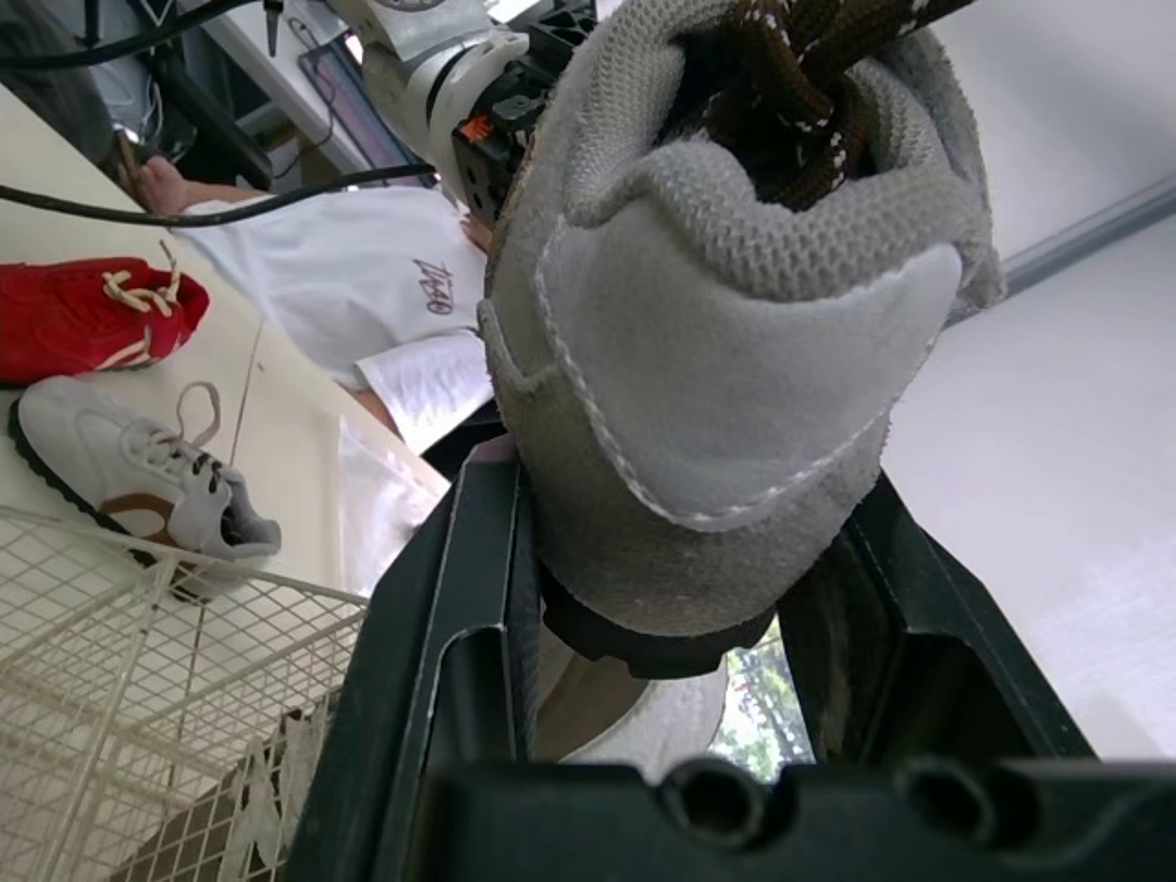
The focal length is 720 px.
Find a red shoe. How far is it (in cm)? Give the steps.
Location: (113, 313)
Opposite edges: (98, 260), (105, 369)
Apparent size = √((105 - 98)² + (369 - 260)²) = 109 px
True size ≈ 6.5 cm
Depth = focal length × true size / apparent size = 720 × 6.5 / 109 = 42.9 cm
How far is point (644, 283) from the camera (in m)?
0.060
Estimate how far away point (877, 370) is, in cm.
6.0
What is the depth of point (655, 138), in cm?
7.2
